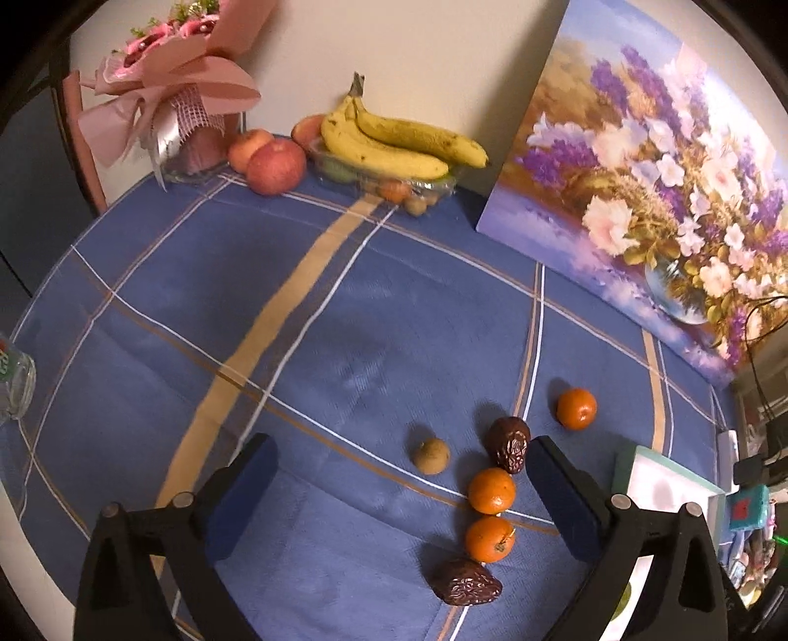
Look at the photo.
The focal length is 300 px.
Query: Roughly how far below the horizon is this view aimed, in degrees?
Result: 56
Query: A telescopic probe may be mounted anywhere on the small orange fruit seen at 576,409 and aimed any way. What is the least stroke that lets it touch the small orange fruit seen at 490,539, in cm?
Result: 10.4
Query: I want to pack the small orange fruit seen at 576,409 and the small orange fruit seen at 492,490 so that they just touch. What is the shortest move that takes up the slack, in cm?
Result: 8.1
